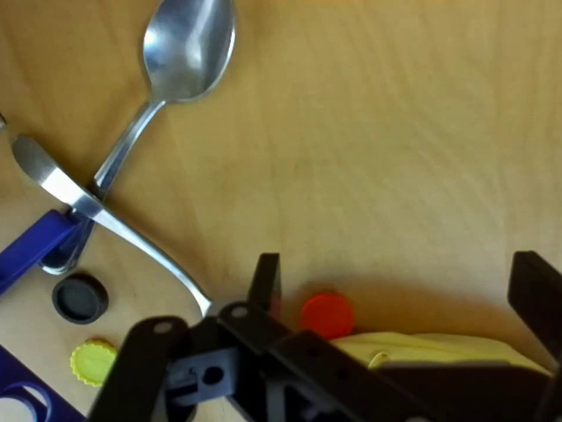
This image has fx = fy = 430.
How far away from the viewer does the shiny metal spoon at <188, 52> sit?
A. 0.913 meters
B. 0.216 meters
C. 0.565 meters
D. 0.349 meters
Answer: B
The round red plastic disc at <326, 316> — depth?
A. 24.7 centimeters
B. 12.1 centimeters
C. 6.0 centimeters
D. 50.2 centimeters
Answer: A
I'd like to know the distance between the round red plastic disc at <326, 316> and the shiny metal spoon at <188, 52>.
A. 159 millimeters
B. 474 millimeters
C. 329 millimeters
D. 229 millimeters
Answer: A
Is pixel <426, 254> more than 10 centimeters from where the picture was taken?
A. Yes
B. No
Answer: A
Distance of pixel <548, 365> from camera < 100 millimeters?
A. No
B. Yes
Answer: A
